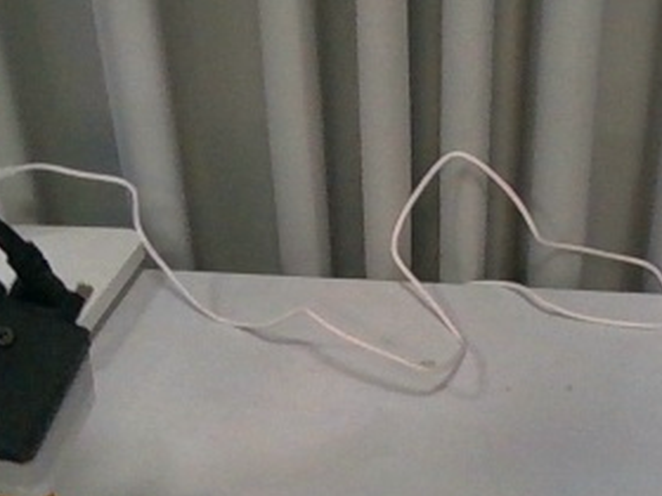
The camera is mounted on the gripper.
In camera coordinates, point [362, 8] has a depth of 54.7cm.
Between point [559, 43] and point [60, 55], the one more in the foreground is point [559, 43].
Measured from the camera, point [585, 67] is 53.2cm away.
